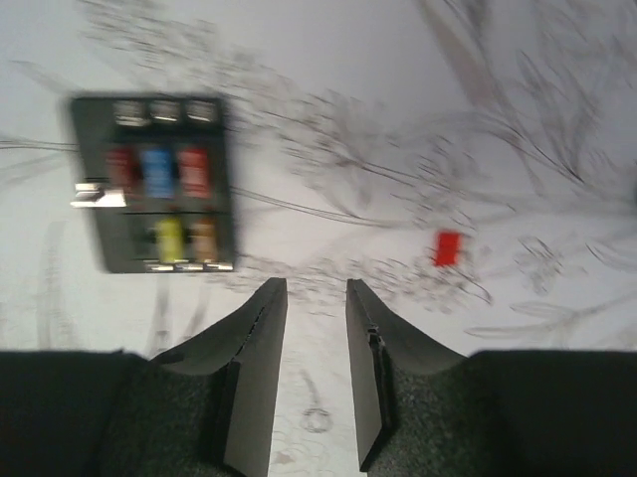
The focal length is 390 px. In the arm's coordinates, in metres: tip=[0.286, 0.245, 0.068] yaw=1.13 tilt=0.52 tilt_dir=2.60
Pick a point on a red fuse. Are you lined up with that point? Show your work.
Red fuse: pixel (193, 158)
Where the gripper would land: (305, 236)
Gap right in the picture ≈ -0.045 m
Gap up in the picture ≈ 0.045 m
Picture right, in the arm's axes = (cos(yaw), sin(yaw)) = (cos(1.13), sin(1.13)) = (0.427, 0.904)
Picture up, in the arm's axes = (-sin(yaw), cos(yaw)) = (-0.904, 0.427)
Move = gap right × picture right + gap up × picture up = -0.045 × (0.427, 0.904) + 0.045 × (-0.904, 0.427) = (-0.060, -0.021) m
Target = tip + move = (0.286, 0.245) + (-0.060, -0.021) = (0.226, 0.224) m
Distance to move = √((-0.060)² + (-0.021)²) = 0.064 m
Lined up (within 0.02 m)? 0.064 ≥ 0.02, so no
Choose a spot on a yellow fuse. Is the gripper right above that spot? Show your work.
Yellow fuse: pixel (169, 228)
Where the gripper would land: (305, 236)
Gap right in the picture ≈ -0.058 m
Gap up in the picture ≈ 0.017 m
Picture right, in the arm's axes = (cos(yaw), sin(yaw)) = (cos(1.13), sin(1.13)) = (0.427, 0.904)
Picture up, in the arm's axes = (-sin(yaw), cos(yaw)) = (-0.904, 0.427)
Move = gap right × picture right + gap up × picture up = -0.058 × (0.427, 0.904) + 0.017 × (-0.904, 0.427) = (-0.040, -0.045) m
Target = tip + move = (0.286, 0.245) + (-0.040, -0.045) = (0.246, 0.200) m
Distance to move = √((-0.040)² + (-0.045)²) = 0.060 m
Lined up (within 0.02 m)? 0.060 ≥ 0.02, so no
